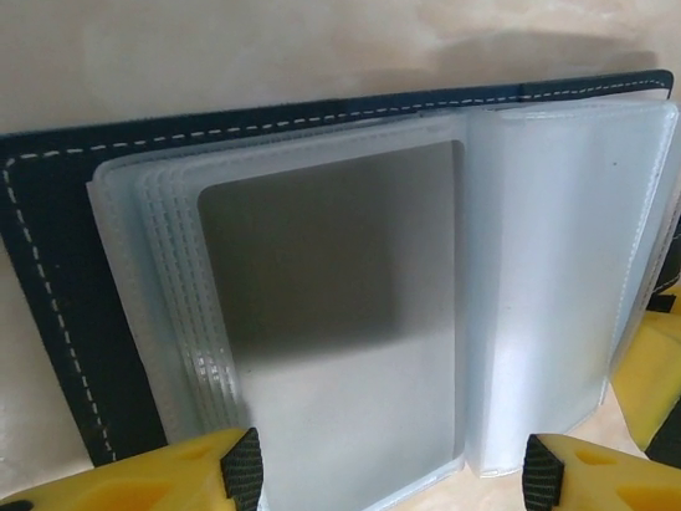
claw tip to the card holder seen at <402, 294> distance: 1.3 inches
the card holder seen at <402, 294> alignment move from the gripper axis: right by 0.1 inches, up by 0.8 inches
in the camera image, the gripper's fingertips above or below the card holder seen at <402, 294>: below
